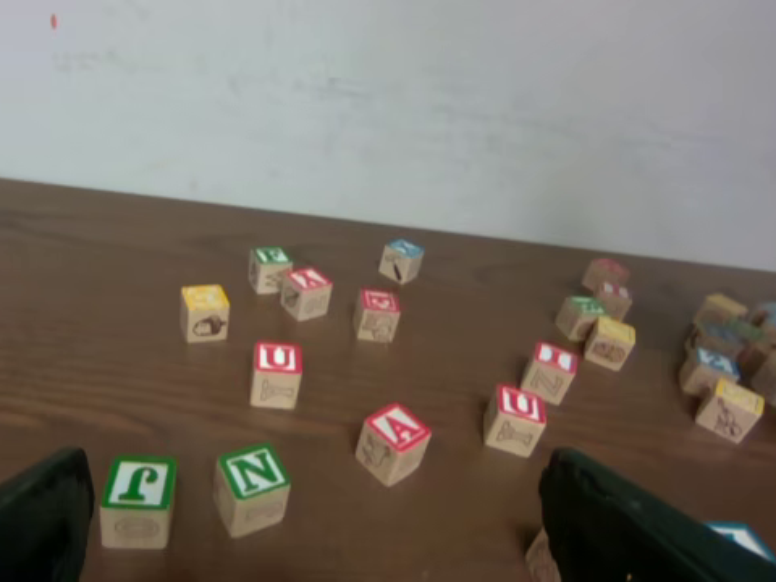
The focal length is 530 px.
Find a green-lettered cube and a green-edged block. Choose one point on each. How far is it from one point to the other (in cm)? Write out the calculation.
Green-lettered cube: pixel (253, 482), depth ≈ 25.5 cm
Green-edged block: pixel (141, 479), depth ≈ 24.6 cm
Gap in the image plane ≈ 5.2 cm
Depth gap = 25.5 − 24.6 = 0.9 cm
Total distance = √(gap in the image plane² + depth gap²) = √(5.2² + 0.9²) = 5.3 cm
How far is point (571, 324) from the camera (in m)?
0.475
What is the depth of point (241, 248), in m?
0.525
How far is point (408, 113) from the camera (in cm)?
57.4
